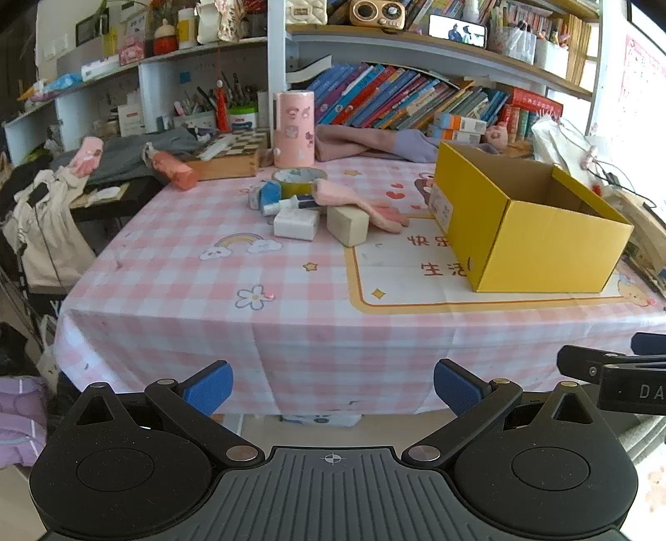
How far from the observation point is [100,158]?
57.6 cm

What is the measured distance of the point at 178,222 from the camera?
1.412 ft

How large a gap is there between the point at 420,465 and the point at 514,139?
1.080m

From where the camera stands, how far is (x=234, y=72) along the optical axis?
31.51 inches

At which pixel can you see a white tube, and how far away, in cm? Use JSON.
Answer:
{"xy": [291, 204], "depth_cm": 42.2}

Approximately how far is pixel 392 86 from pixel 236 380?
31.08 inches

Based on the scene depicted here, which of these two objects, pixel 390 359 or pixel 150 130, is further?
pixel 150 130

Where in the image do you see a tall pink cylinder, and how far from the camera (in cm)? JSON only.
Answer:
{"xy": [293, 129], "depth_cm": 54.5}

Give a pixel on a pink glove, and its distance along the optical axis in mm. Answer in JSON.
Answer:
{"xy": [358, 204], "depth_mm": 378}

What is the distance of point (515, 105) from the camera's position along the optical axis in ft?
2.352

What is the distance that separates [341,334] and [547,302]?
10.20 inches

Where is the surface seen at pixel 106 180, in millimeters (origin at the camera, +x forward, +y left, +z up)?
(533, 517, 241)

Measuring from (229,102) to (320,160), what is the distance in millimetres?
445

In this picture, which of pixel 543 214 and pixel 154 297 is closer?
pixel 543 214

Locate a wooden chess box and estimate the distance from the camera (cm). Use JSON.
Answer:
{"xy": [233, 156], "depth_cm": 54.3}

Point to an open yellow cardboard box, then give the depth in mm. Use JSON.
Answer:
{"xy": [528, 233], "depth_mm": 273}

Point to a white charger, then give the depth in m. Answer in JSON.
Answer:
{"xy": [296, 224], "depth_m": 0.382}

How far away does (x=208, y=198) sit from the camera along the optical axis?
492 millimetres

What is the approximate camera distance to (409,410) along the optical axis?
1.308 feet

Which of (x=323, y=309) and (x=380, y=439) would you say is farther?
(x=380, y=439)

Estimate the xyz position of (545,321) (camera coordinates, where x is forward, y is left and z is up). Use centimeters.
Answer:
(29.6, -24.0, -4.0)

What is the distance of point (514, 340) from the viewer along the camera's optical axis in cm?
30.2

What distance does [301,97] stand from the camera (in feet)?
1.675
